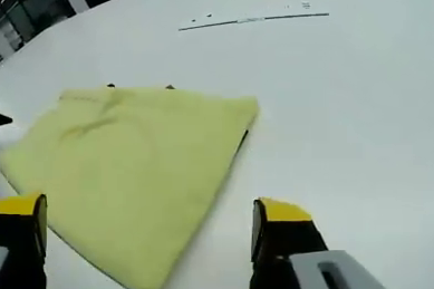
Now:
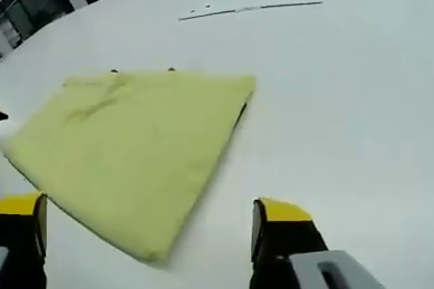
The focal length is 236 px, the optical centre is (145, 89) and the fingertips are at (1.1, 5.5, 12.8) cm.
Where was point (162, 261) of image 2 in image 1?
out of view
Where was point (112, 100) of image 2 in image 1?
[107, 120]
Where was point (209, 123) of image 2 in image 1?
[208, 151]
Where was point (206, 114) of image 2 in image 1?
[206, 140]
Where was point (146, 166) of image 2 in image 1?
[142, 195]
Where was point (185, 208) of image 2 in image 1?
[181, 241]
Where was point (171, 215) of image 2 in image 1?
[166, 248]
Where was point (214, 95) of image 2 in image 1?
[214, 119]
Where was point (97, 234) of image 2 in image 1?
[90, 263]
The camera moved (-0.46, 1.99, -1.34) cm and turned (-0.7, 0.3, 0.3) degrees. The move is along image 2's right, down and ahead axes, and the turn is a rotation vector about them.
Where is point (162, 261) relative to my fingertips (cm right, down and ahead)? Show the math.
Match in image 1: out of view, so can't triangulate
Estimated depth ≈ 13.4 cm
Right of the camera ≈ 1.2 cm
Down from the camera ≈ 12.1 cm
Offset = (right, down, depth) - fingertips = (1.2, 12.1, 13.4) - (1.1, 5.5, 12.8) = (0.1, 6.6, 0.6) cm
Would the fingertips close on that exact spot? no
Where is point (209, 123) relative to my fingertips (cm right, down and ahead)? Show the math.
Match in image 1: (208, 151)
Lens distortion: small
With the camera's turn undone = (208, 151) rotated by (0.7, -0.3, -0.3) degrees = (207, 148)
Disparity in y = 148 - 123 = 25 px
Pixels from centre = 148 - 89 = 59 px
Depth = (focal length · move down - pixels from centre · move ahead) / disparity = (236 · 1.99 - 59 · (-1.34)) / 25 = (469.64 - (-79.06)) / 25 = 548.7 / 25 = 21.9 cm
Right of the camera = (x - centre x) · depth / focal length = (209 - 145) · 21.9 / 236 = 5.9 cm
Down from the camera = (y - centre y) · depth / focal length = (123 - 89) · 21.9 / 236 = 3.2 cm
Offset = (right, down, depth) - fingertips = (5.9, 3.2, 21.9) - (1.1, 5.5, 12.8) = (4.8, -2.3, 9.1) cm
Would the fingertips close on that exact spot? no
